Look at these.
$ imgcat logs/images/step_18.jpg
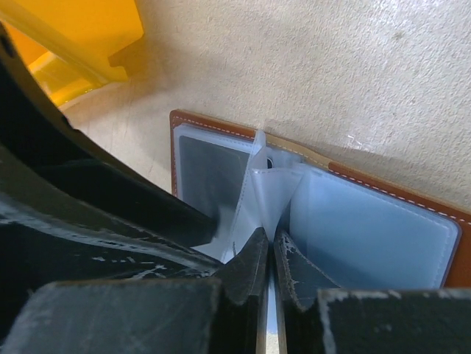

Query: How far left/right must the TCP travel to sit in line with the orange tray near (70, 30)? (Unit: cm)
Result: 8.8 cm left
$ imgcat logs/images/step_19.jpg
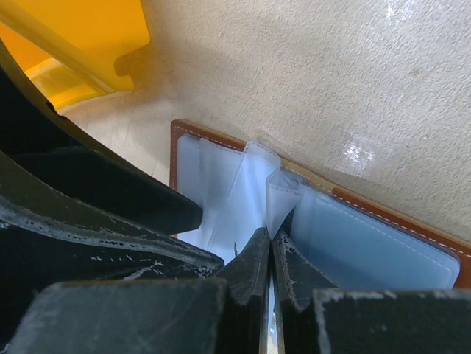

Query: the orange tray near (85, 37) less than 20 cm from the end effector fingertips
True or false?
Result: true
